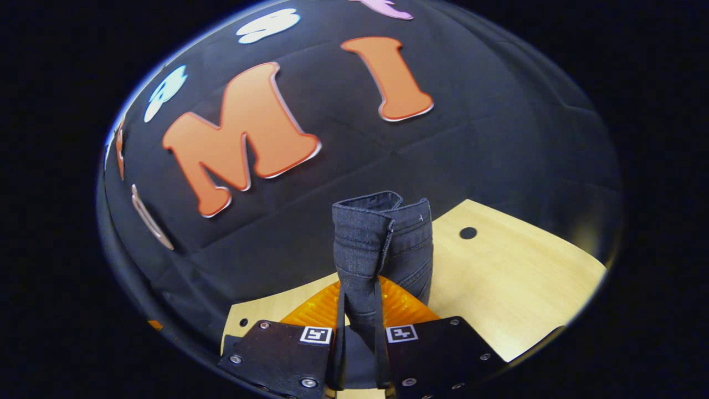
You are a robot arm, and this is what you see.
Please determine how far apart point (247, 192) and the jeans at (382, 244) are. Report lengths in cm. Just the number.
38.6
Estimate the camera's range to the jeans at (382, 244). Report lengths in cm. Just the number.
10.9
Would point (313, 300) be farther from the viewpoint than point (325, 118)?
No
